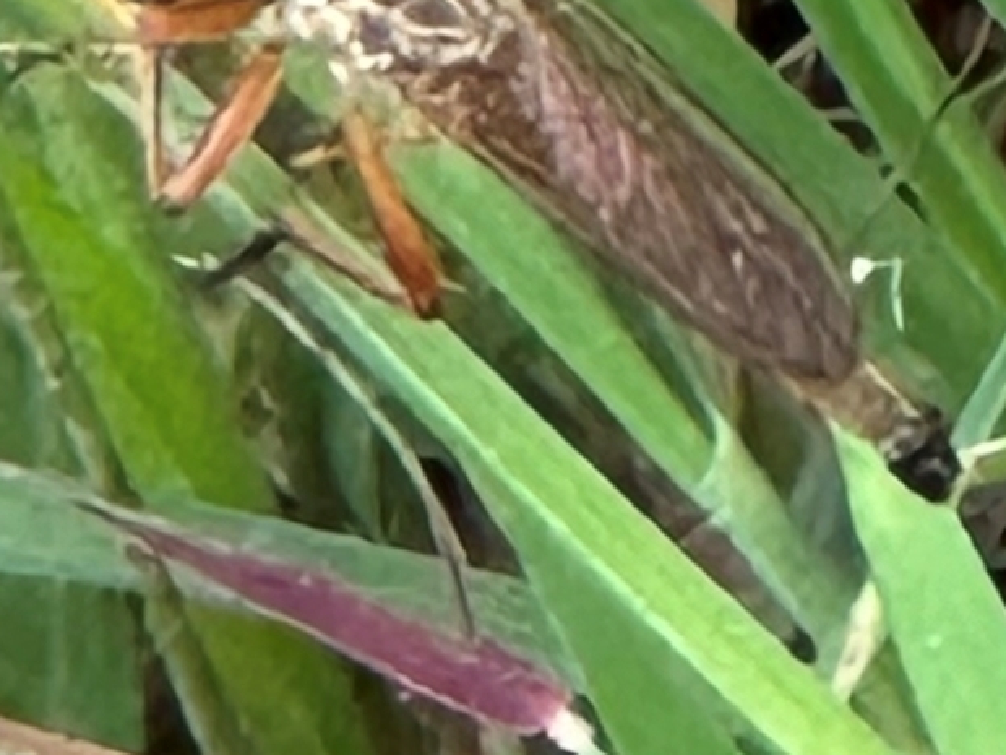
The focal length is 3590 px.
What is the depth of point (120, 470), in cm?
8.2
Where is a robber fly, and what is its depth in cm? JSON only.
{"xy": [498, 101], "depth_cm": 8.2}
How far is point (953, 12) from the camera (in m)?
0.091
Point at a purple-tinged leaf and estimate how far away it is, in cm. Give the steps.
Location: (372, 630)
Edge pixels: (96, 510), (567, 718)
Size in the image = √((567 - 96)² + (718 - 510)²) = 515 px
True size ≈ 1.1 cm
Distance from the camera = focal length · true size / size in the image = 3590 · 1.1 / 515 = 7.7 cm
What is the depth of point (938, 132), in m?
0.084
